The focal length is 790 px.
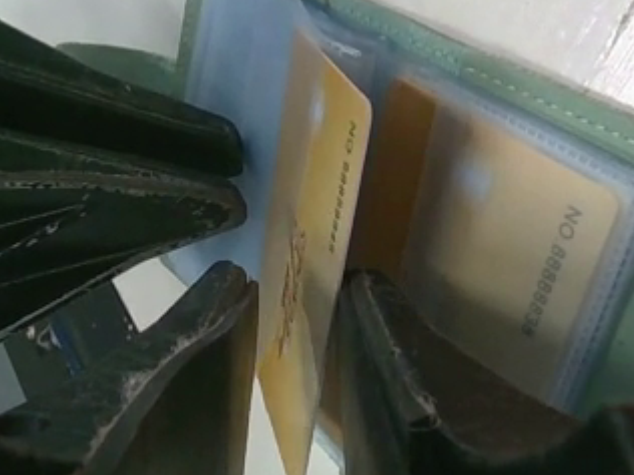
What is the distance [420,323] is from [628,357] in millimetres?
43

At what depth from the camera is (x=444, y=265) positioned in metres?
0.156

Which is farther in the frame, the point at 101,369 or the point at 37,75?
the point at 37,75

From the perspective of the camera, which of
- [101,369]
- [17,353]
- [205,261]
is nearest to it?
[101,369]

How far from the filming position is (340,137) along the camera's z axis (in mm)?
143

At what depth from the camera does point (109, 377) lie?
0.088 m

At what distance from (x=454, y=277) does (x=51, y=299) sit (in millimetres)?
101

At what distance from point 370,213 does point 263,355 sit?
4.6 centimetres

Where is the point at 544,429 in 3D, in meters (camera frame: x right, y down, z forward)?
(0.021, 0.018, 0.074)

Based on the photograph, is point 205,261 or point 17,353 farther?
point 17,353

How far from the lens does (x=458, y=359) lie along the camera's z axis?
0.095m

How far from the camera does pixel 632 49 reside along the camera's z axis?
0.401 ft

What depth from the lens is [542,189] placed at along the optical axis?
13.4cm

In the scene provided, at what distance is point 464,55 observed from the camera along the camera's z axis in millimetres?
146

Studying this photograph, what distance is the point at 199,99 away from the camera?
21.7 cm

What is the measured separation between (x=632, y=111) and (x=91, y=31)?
212mm

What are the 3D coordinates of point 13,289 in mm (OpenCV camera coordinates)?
(-73, 12, 190)

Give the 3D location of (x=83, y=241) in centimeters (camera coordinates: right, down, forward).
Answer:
(-5.5, 0.1, 18.6)

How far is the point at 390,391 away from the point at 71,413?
3.2 cm

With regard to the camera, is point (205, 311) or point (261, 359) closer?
point (205, 311)

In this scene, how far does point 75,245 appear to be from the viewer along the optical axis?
0.609ft

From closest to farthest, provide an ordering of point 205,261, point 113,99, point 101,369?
point 101,369
point 113,99
point 205,261
